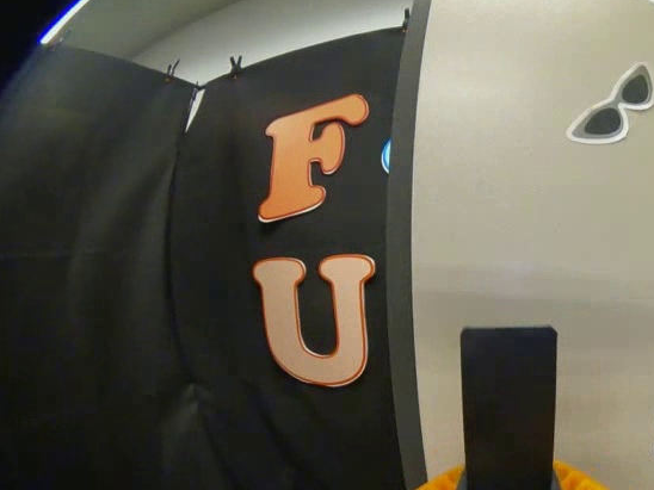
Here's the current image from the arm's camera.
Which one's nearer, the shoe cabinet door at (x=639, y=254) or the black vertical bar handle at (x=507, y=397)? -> black vertical bar handle
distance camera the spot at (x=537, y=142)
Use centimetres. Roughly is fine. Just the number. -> 15
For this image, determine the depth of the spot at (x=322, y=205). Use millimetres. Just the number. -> 834
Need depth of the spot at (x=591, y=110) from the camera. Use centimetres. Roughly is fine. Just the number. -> 14
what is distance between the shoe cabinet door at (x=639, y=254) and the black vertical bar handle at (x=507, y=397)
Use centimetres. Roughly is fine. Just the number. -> 9
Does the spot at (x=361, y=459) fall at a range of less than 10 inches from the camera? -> no
